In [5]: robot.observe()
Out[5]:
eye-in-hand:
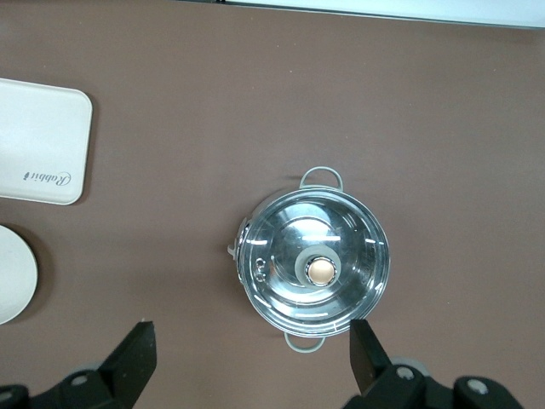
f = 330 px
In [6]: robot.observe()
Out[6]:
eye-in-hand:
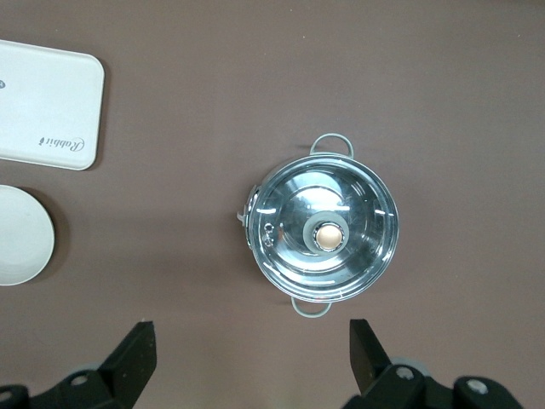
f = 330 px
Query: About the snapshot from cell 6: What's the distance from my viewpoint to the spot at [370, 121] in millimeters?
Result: Roughly 642 millimetres
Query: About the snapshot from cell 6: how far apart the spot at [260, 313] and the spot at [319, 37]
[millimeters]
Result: Roughly 559 millimetres
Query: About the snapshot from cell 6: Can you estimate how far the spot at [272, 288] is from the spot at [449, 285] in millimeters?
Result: Roughly 367 millimetres
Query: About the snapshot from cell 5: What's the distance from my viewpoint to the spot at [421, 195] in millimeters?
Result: Roughly 664 millimetres
